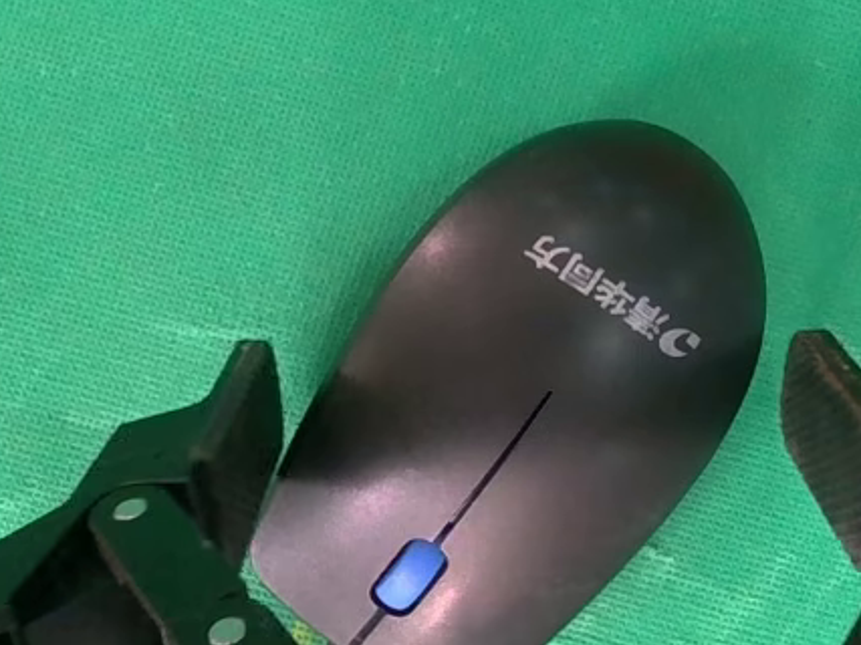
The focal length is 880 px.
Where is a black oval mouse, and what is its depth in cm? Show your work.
Location: (521, 416)
Edges: (375, 300), (673, 503)
Apparent size = sqrt((673 - 375)^2 + (503 - 300)^2) = 361 px
True size ≈ 6.0 cm
Distance = focal length * true size / apparent size = 880 * 6.0 / 361 = 14.6 cm
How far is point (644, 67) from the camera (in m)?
0.17
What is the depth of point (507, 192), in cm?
13.9
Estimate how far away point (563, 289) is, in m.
0.14
